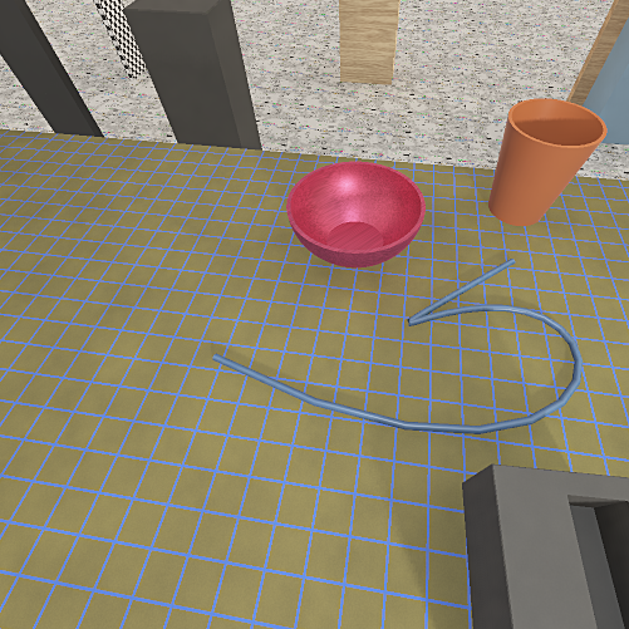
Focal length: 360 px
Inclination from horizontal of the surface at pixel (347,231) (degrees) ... 0 degrees
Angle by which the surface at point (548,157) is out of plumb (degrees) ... 7 degrees
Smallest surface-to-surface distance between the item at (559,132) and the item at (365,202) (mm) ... 87 mm
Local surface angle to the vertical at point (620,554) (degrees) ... 0 degrees
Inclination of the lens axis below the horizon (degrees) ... 56 degrees
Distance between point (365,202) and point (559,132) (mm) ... 198 mm
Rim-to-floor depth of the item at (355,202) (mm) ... 47 mm
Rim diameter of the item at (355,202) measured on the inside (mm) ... 115 mm
